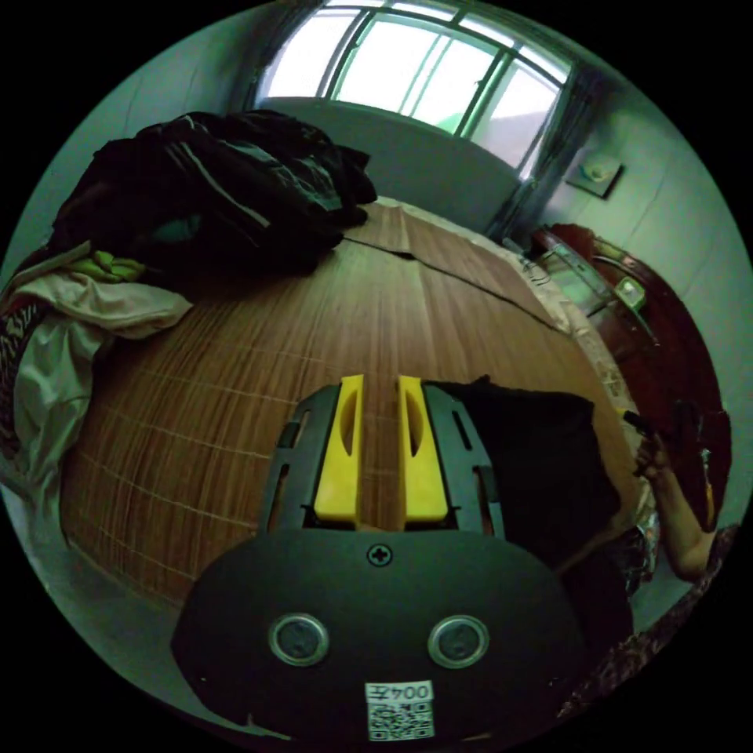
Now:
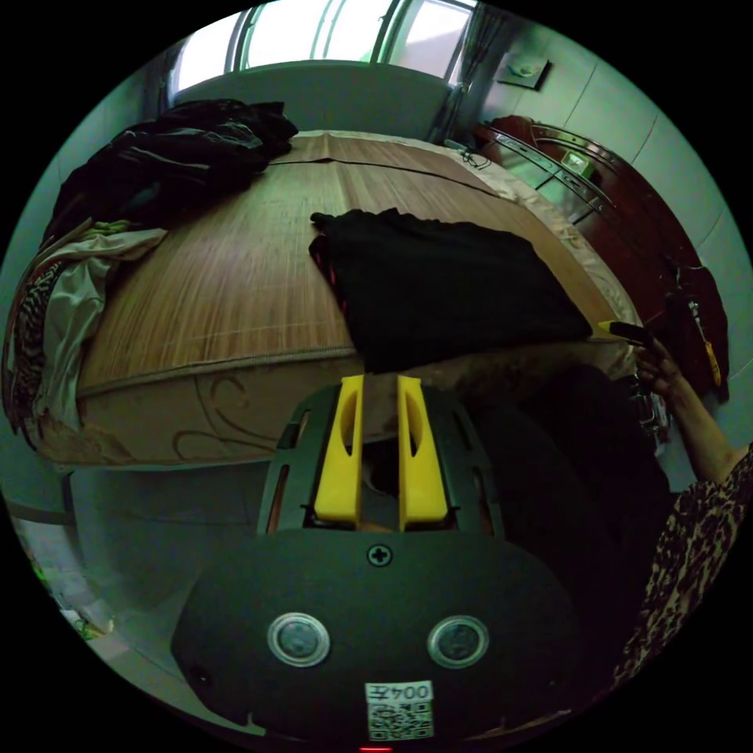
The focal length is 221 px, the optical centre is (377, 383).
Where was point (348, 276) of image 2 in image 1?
hidden
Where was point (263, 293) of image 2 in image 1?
hidden
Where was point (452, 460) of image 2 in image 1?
on the gripper
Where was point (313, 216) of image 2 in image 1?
hidden
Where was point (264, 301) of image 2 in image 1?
hidden
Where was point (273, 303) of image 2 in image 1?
hidden
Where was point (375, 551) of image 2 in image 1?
on the gripper
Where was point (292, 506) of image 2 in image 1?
on the gripper
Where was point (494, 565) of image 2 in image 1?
on the gripper
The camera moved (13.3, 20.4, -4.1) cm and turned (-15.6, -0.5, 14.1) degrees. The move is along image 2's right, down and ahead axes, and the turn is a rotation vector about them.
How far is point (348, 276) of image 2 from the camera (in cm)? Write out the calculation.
Match in image 1: hidden, so can't triangulate
Estimated depth ≈ 24.3 cm
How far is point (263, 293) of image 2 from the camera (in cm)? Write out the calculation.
Match in image 1: hidden, so can't triangulate
Estimated depth ≈ 23.2 cm
